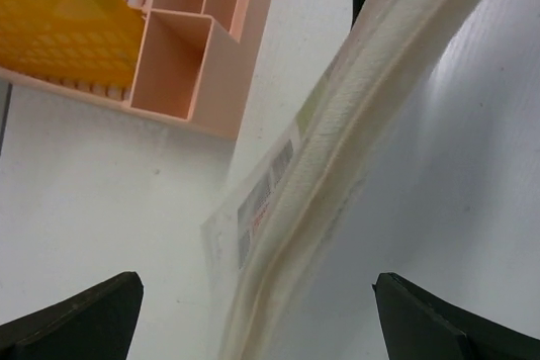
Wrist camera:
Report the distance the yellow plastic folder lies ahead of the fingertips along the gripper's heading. 0.263 m
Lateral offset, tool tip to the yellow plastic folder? left 0.164 m
